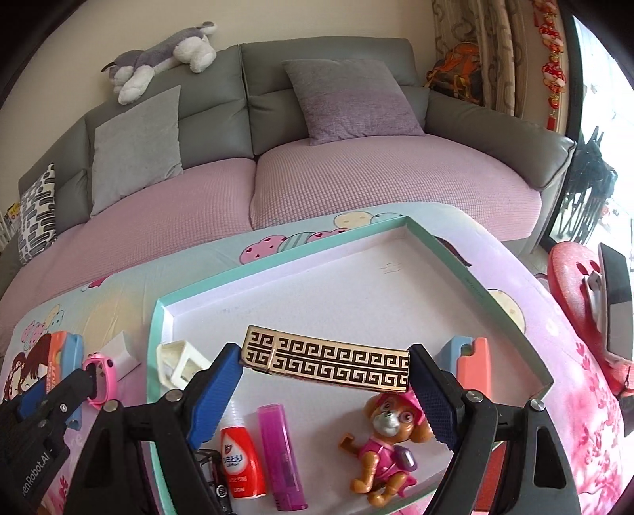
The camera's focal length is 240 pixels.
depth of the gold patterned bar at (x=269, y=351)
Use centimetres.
10.8 centimetres
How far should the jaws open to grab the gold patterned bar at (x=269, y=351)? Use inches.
0.7 inches
